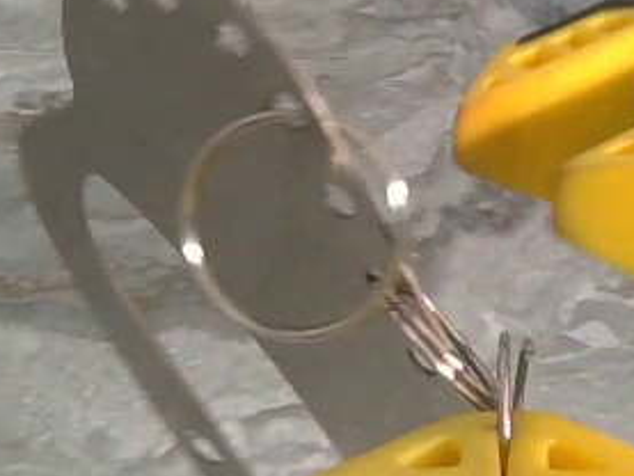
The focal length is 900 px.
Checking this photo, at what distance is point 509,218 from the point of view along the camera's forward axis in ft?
1.854

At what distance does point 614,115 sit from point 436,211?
0.340 metres

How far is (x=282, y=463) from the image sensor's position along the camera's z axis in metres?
0.418

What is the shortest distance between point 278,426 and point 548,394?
6.05 inches

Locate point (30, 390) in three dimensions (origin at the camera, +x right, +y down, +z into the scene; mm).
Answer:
(-114, 61, 405)

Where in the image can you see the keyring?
(284, 225)

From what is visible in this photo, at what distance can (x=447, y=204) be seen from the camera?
21.88 inches

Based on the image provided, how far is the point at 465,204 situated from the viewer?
0.561 metres

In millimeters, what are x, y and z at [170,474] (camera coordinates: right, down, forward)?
(-58, 96, 400)

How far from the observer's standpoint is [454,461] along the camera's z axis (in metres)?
0.083

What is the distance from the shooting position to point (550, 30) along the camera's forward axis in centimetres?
21.6

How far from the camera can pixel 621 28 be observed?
20.9 cm

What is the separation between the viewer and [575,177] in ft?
0.519
